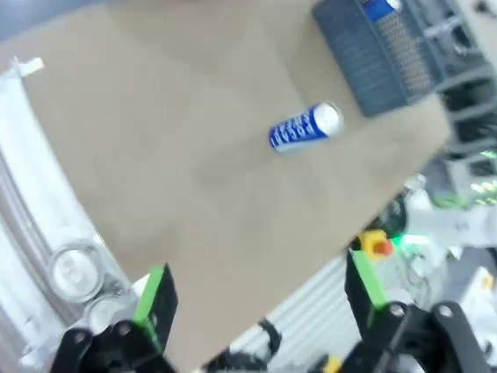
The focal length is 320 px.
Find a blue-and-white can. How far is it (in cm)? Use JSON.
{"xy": [320, 122], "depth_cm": 42.9}
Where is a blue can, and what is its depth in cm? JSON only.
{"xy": [385, 3], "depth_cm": 57.0}
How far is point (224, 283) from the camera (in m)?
0.475
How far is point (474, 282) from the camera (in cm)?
91.3
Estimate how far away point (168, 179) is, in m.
0.457
